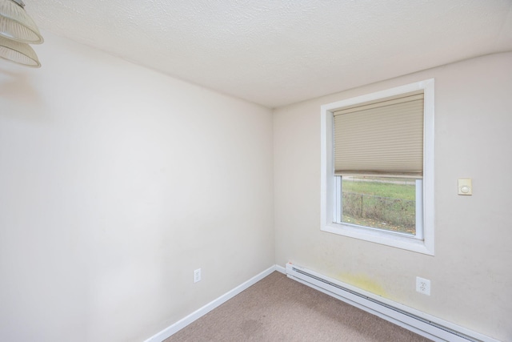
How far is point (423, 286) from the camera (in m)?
1.765
